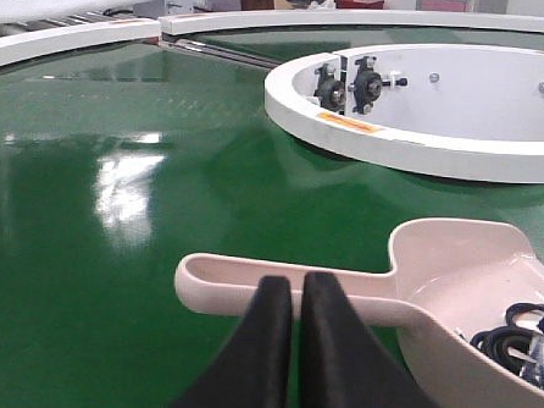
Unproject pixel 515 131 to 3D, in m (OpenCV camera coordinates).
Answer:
(0.453, -0.135, 1.102)

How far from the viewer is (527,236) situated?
51.2cm

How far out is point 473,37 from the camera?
1464 mm

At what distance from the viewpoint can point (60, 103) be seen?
0.864 meters

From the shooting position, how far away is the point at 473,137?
113.0 centimetres

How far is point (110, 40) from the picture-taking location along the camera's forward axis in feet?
4.196

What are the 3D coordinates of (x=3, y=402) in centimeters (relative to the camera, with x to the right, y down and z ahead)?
(-14.5, 10.6, 34.3)

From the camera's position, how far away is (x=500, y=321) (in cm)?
40.3

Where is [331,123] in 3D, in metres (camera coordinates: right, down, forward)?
(0.066, -0.089, 0.667)

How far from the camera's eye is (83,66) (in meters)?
1.087

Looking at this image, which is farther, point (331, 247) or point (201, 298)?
point (331, 247)

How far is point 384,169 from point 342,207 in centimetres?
10.9

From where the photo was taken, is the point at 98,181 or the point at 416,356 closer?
the point at 416,356

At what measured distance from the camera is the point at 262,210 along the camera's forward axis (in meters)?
0.558

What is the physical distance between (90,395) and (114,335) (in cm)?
5.1

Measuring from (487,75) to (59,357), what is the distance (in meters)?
0.964

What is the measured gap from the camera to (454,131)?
114.0 centimetres

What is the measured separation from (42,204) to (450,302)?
370 millimetres

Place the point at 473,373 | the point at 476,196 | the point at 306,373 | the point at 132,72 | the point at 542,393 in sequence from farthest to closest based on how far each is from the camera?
the point at 132,72 → the point at 476,196 → the point at 473,373 → the point at 542,393 → the point at 306,373

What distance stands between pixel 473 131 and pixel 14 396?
3.193ft

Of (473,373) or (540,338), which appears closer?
(473,373)

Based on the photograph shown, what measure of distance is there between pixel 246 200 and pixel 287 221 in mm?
56

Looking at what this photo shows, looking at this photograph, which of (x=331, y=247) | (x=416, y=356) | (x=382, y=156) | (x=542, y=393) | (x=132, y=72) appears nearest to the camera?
(x=542, y=393)
